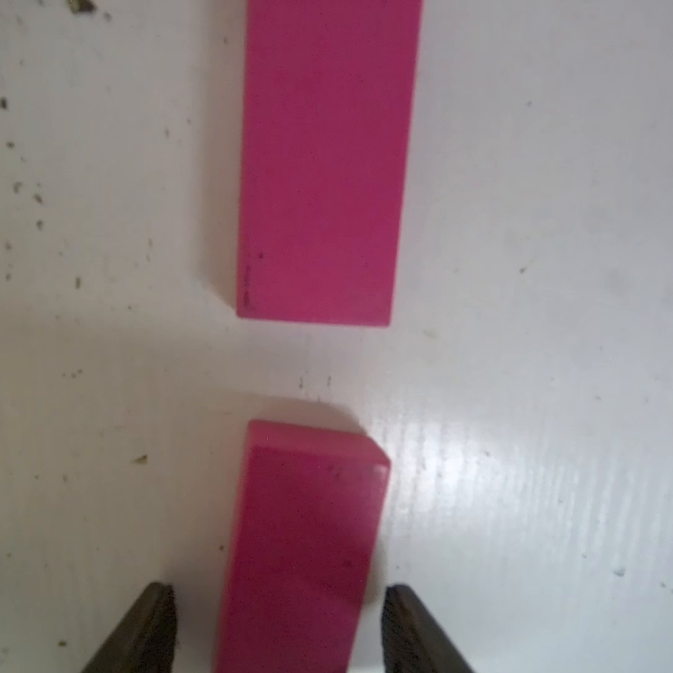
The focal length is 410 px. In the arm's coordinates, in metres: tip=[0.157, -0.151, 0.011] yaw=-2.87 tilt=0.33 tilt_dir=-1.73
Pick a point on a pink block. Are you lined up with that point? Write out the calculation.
Pink block: pixel (329, 52)
Spot straight below the gripper: (281, 604)
Gap right in the image ≈ 0.007 m
Gap up in the image ≈ 0.102 m
Image right, in the arm's axes = (cos(yaw), sin(yaw)) = (cos(-2.87), sin(-2.87)) = (-0.963, -0.268)
Image up, in the arm's axes = (-sin(yaw), cos(yaw)) = (0.268, -0.963)
Move = gap right × image right + gap up × image up = 0.007 × (-0.963, -0.268) + 0.102 × (0.268, -0.963) = (0.021, -0.100) m
New position = tip + move = (0.157, -0.151) + (0.021, -0.100) = (0.178, -0.251) m
Length of the move = √(0.021² + (-0.100)²) = 0.102 m
Lined up (within 0.02 m)? 0.102 ≥ 0.02, so no
